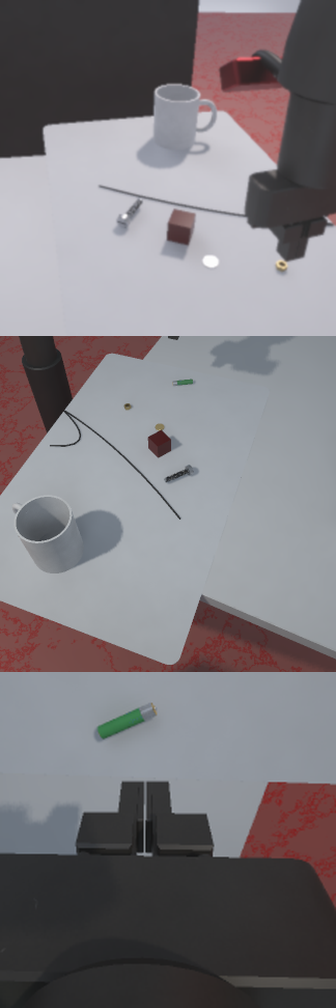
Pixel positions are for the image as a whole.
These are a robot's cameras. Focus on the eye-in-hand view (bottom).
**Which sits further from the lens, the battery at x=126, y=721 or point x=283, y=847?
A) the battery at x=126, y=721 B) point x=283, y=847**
B)

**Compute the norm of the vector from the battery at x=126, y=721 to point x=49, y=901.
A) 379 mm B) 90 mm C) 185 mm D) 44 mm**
C)

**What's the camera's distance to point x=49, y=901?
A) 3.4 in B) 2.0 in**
A)

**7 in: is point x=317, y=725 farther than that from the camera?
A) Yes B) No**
A)

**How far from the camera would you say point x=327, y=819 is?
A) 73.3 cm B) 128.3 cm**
B)

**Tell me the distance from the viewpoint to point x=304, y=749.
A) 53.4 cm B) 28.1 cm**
B)

